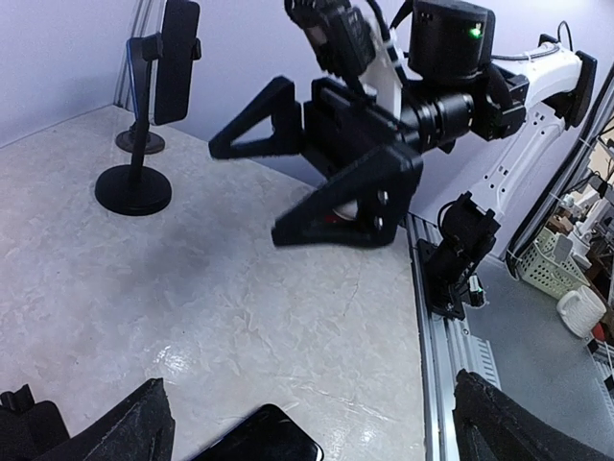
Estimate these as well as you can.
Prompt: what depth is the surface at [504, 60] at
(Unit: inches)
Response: 11.1

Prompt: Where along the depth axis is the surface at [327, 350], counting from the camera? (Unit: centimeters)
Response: 35.0

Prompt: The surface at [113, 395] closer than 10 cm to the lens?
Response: nope

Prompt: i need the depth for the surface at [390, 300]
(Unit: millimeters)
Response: 462

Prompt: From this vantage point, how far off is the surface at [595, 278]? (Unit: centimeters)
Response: 268.6

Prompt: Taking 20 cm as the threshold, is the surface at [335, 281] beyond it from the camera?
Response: yep

